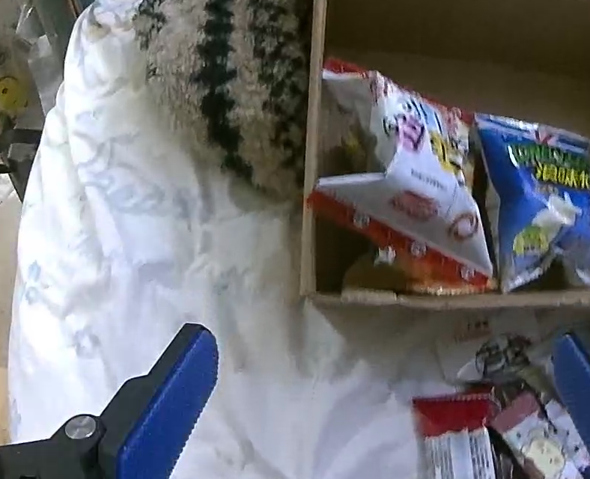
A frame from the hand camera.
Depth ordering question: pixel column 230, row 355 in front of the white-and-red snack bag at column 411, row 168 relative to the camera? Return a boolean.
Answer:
False
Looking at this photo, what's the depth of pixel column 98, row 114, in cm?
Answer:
36.2 cm, roughly.
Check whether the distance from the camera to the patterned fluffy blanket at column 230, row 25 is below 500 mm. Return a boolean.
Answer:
True
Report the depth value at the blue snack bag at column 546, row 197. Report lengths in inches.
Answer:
Its depth is about 9.5 in.
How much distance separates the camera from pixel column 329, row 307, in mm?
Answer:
It's 278 mm away.
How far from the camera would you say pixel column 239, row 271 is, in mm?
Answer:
That's 291 mm.
